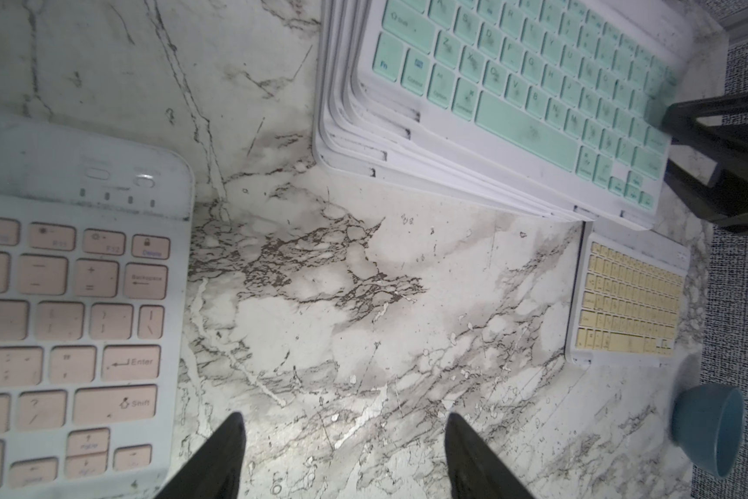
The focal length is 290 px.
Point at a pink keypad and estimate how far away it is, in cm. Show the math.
Position in the image: (27, 312)
Endpoints: (42, 219), (42, 484)
Size in the image = 484 - 219 = 265 px
Real size: about 9.9 cm
Depth = focal length * real size / size in the image = 290 * 9.9 / 265 = 10.8 cm
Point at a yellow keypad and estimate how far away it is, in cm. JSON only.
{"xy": [627, 303], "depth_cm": 32.8}
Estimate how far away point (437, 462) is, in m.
0.217
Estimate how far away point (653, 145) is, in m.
0.218
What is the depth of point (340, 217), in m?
0.169
